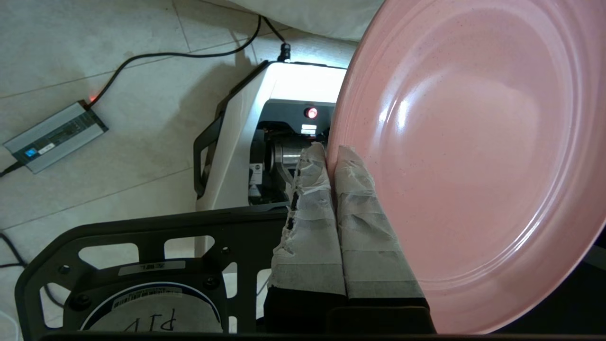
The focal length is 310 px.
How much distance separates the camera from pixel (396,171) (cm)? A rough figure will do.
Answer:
17 cm
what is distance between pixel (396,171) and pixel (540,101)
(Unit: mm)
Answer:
98 mm
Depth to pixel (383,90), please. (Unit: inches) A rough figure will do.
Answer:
6 in
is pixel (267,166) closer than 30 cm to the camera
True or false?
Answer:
false
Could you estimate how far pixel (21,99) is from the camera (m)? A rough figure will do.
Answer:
0.78 m
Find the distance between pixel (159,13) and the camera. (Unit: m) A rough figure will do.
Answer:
0.83 m
